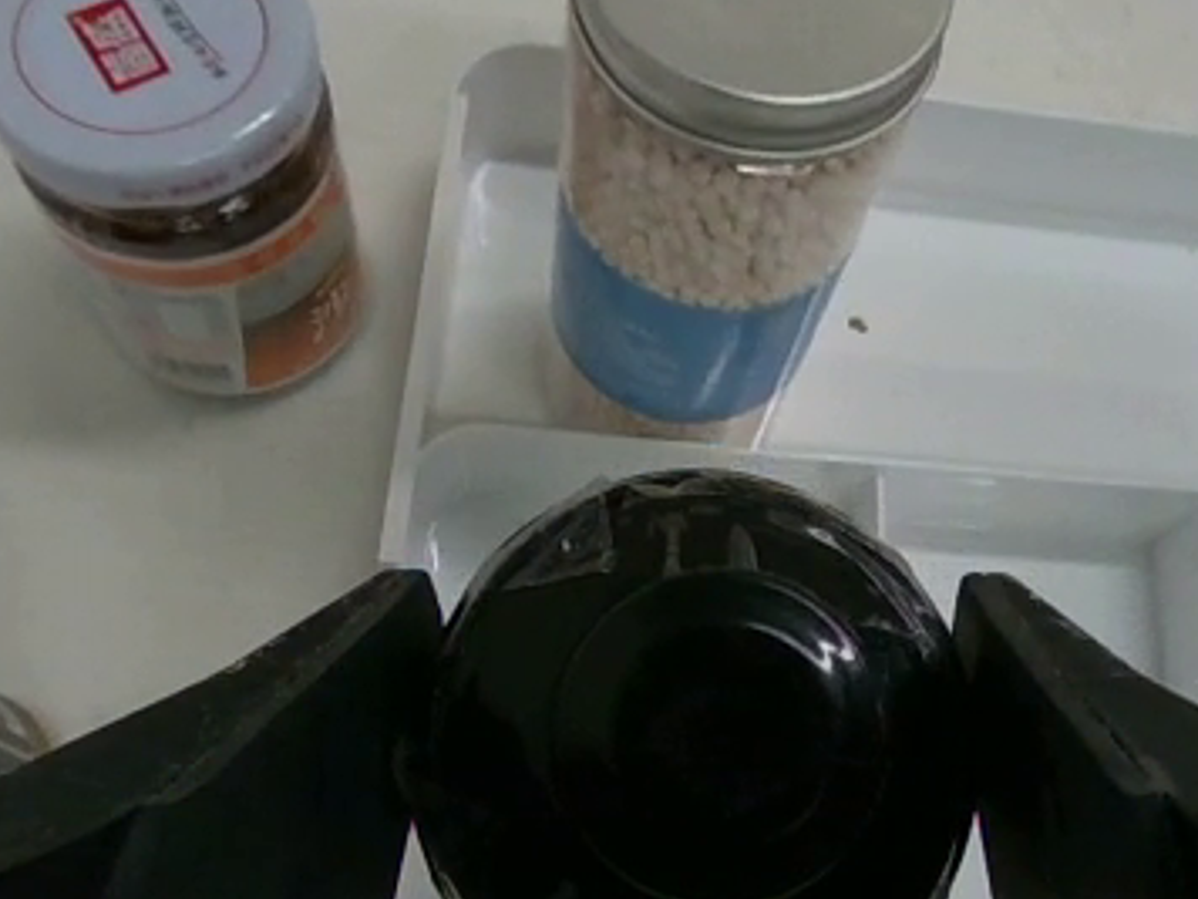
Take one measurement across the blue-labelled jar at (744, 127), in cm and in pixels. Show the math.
Physical size ~ 5.5 cm
Endpoints: (565, 117), (901, 136)
Size in the image = sqrt((901 - 565)**2 + (136 - 117)**2) = 337 px
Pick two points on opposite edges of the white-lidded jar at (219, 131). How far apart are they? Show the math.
Physical size ~ 5.8 cm
Endpoints: (55, 225), (321, 73)
Size in the image = sqrt((321 - 55)**2 + (225 - 73)**2) = 306 px
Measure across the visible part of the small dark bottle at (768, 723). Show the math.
Physical size ~ 5.3 cm
Endpoints: (441, 887), (946, 634)
Size in the image = sqrt((946 - 441)**2 + (887 - 634)**2) = 565 px
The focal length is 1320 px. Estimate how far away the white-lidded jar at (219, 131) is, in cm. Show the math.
Distance = focal length * physical size / size in the image = 1320 * 5.8 / 306 = 25.0 cm
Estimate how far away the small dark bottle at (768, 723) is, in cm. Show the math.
Distance = focal length * physical size / size in the image = 1320 * 5.3 / 565 = 12.4 cm
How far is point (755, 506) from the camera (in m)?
0.12
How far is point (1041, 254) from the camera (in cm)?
36.6
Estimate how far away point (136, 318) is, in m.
0.28
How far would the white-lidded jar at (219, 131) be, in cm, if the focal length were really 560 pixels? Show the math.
Distance = focal length * physical size / size in the image = 560 * 5.8 / 306 = 10.6 cm
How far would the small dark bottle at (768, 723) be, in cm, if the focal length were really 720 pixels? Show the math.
Distance = focal length * physical size / size in the image = 720 * 5.3 / 565 = 6.8 cm
